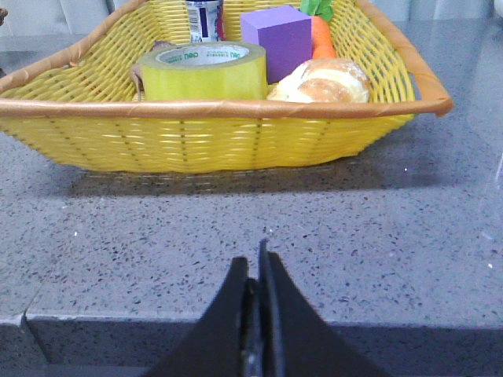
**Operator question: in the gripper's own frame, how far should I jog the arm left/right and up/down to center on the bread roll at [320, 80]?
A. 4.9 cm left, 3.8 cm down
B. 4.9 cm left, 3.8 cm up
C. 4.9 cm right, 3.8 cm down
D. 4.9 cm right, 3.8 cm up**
D. 4.9 cm right, 3.8 cm up

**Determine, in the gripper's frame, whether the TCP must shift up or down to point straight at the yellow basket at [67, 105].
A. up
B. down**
A. up

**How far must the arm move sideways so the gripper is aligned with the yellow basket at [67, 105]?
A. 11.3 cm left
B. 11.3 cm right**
A. 11.3 cm left

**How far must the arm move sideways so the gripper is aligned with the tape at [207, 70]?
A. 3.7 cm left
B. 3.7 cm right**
A. 3.7 cm left

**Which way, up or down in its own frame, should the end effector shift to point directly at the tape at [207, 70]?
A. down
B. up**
B. up

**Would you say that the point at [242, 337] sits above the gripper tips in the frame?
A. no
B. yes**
A. no

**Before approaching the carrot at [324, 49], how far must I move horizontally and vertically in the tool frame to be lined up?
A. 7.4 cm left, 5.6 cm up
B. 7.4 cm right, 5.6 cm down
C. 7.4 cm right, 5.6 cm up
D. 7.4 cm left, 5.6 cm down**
C. 7.4 cm right, 5.6 cm up

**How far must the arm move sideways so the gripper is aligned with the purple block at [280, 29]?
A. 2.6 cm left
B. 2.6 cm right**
B. 2.6 cm right

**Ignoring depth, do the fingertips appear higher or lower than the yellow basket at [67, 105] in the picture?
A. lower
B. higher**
A. lower

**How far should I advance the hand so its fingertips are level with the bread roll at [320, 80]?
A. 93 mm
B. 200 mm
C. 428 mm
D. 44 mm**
B. 200 mm

